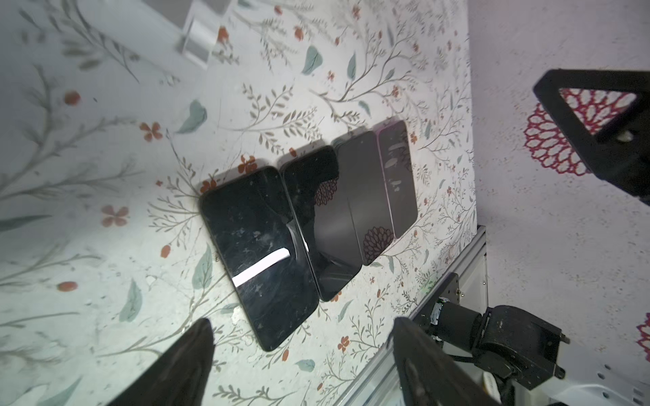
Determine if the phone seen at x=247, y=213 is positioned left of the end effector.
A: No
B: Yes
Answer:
B
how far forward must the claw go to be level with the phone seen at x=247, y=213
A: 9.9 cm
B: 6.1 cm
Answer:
A
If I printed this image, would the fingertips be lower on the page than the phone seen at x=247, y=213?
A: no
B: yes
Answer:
B
